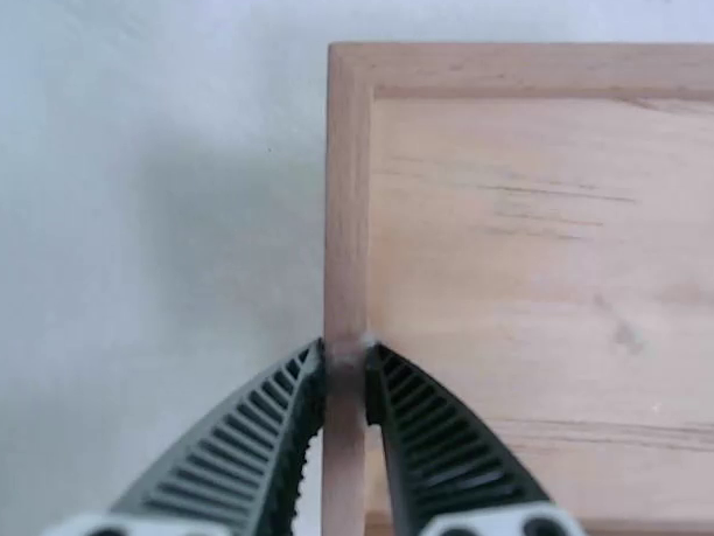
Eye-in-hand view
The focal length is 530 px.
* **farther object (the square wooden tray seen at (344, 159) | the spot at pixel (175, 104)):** The spot at pixel (175, 104)
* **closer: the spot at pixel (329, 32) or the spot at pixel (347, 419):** The spot at pixel (347, 419)
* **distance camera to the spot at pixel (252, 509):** 8.2 centimetres
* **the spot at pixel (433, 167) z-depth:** 14.2 centimetres
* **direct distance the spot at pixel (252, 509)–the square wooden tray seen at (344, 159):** 7.7 centimetres
